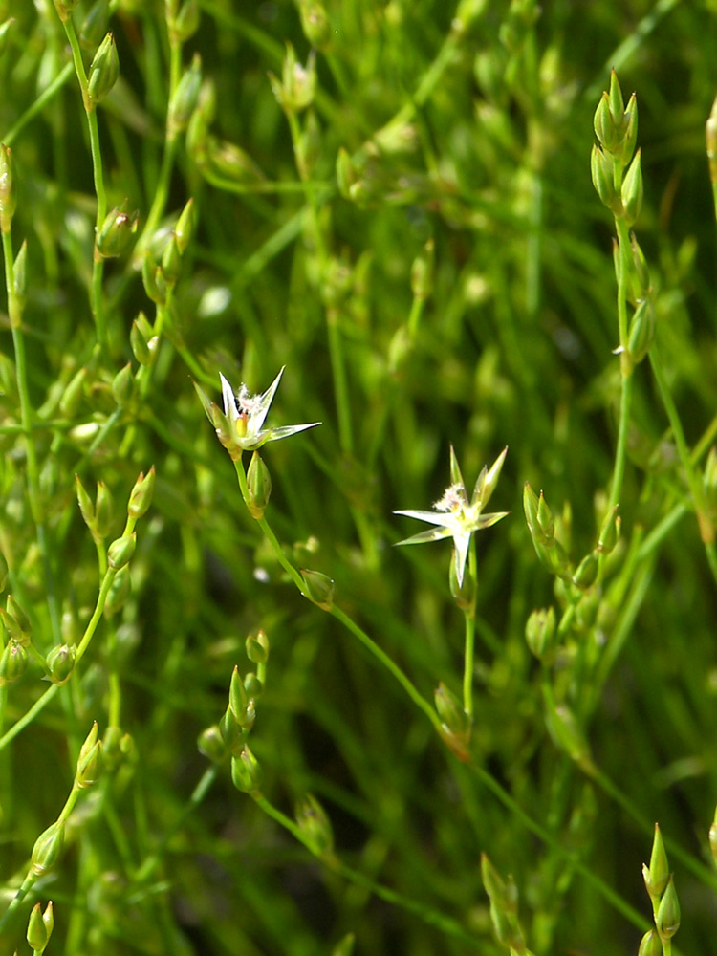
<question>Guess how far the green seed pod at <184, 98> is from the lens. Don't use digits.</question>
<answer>One hundred thirty-eight millimetres.</answer>
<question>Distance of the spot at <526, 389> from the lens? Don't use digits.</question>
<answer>One hundred sixty-nine millimetres.</answer>
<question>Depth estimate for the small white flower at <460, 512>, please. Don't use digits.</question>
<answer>One hundred twenty millimetres.</answer>
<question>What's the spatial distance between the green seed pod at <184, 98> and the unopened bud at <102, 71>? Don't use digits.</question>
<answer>Nineteen millimetres.</answer>
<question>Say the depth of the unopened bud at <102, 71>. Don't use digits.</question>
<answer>One hundred twenty millimetres.</answer>
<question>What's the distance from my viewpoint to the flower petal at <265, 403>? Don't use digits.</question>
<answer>One hundred twelve millimetres.</answer>
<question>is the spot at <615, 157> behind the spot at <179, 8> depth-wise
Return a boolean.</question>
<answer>False</answer>
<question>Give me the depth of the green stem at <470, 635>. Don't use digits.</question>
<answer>One hundred twenty millimetres.</answer>
